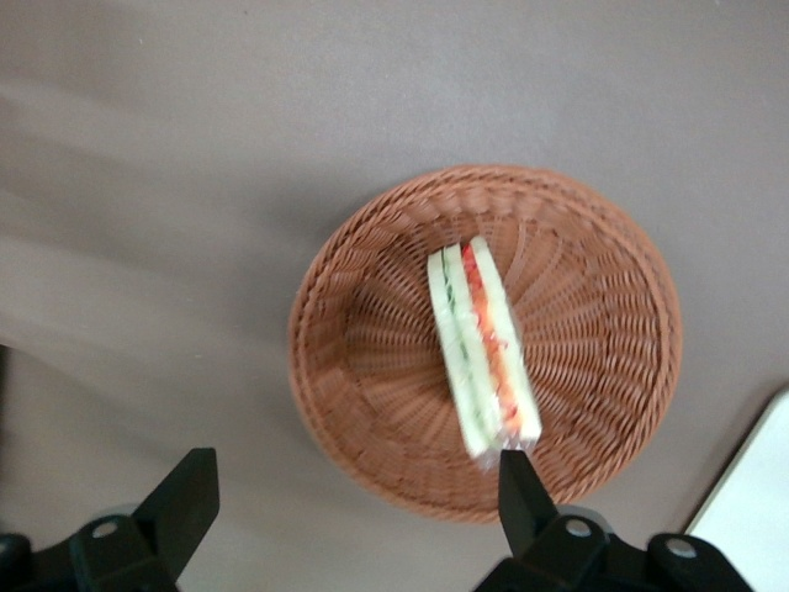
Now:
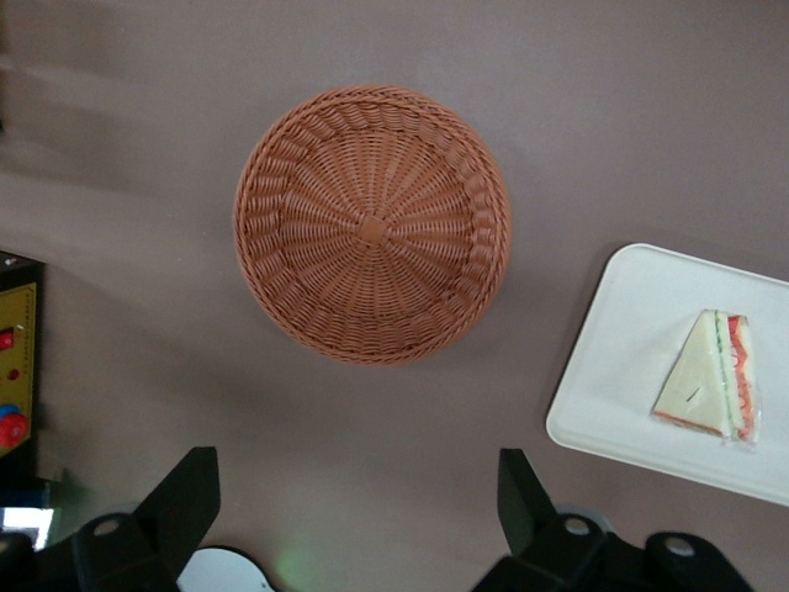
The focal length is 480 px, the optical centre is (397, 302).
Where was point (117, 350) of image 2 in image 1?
[103, 462]
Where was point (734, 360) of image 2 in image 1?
out of view
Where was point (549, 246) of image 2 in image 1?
[697, 376]
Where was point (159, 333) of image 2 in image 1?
[163, 445]
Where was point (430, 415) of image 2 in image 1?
hidden
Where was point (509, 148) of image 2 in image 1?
[669, 252]
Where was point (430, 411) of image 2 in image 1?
hidden
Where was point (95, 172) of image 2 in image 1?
[87, 234]
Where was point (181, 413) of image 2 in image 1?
hidden
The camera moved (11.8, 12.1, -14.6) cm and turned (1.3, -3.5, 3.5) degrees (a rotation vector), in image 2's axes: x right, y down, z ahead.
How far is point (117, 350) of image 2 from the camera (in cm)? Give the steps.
Same point in image 1: (103, 462)
Lens distortion: small
Corrected for the turn = (103, 462) rotated by (-1.3, 3.5, -3.5) degrees = (150, 485)
Disparity in y = 485 - 350 = 135 px
Pixels from centre = 485 - 302 = 183 px
Depth = (focal length * move down - pixels from centre * move ahead) / disparity = (480 * 12.1 - 183 * (-14.6)) / 135 = (5808 - (-2671.8)) / 135 = 8479.8 / 135 = 62.8 cm
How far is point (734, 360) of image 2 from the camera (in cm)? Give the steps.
Same point in image 1: out of view, so can't triangulate
Depth by eye ≈ 55.8 cm
